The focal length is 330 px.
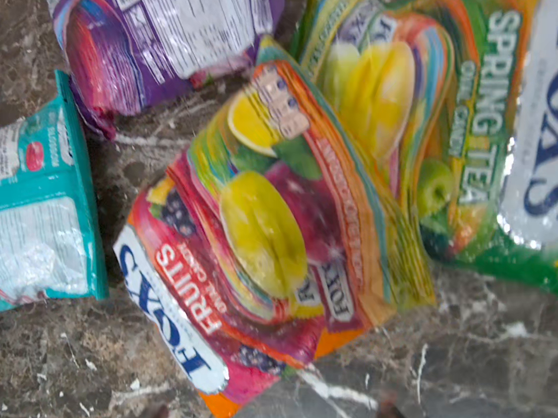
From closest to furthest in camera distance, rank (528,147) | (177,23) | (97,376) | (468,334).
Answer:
(528,147), (468,334), (177,23), (97,376)

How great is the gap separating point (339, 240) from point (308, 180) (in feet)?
0.090

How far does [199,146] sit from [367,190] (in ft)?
0.257

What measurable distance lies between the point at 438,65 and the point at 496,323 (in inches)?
4.60

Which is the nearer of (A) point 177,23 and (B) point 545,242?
(B) point 545,242

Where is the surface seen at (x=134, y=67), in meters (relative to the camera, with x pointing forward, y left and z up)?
(0.191, 0.082, 0.074)

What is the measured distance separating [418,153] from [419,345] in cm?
9.0

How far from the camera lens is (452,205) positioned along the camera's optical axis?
15.2 cm

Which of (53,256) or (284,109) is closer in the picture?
(284,109)

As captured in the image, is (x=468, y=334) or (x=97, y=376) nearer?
(x=468, y=334)

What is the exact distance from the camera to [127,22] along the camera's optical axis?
18.5 centimetres

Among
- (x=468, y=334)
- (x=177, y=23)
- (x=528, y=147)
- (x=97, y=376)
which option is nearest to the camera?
(x=528, y=147)

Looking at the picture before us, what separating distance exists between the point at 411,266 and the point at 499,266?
4.0 cm

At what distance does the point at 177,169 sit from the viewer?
162 millimetres

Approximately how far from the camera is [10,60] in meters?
0.265

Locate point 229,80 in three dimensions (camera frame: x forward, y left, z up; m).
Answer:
(0.216, 0.032, 0.075)

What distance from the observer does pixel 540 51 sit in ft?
0.459

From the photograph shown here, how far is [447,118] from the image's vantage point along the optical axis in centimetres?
15.3

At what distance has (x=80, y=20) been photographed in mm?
190

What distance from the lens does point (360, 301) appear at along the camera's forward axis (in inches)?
5.75

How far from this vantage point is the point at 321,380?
17.5cm

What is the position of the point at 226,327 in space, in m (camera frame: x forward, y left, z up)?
(0.153, 0.025, -0.053)

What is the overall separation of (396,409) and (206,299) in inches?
4.31
